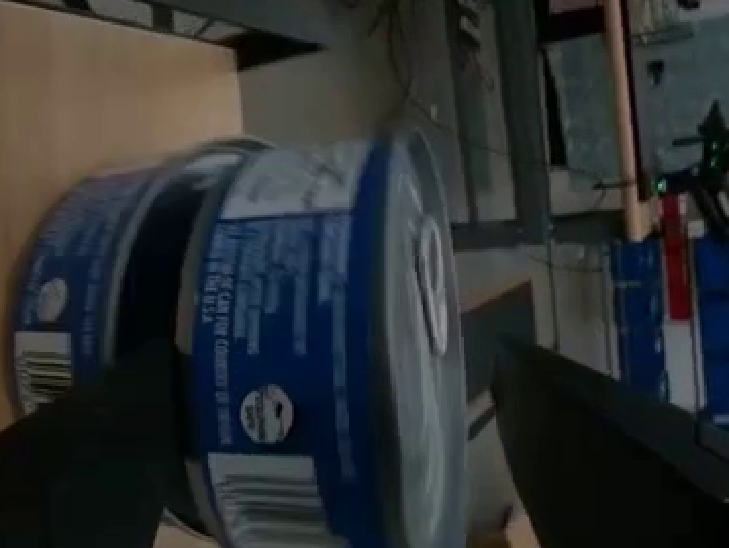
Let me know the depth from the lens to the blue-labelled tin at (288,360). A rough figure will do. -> It's 4 inches away.
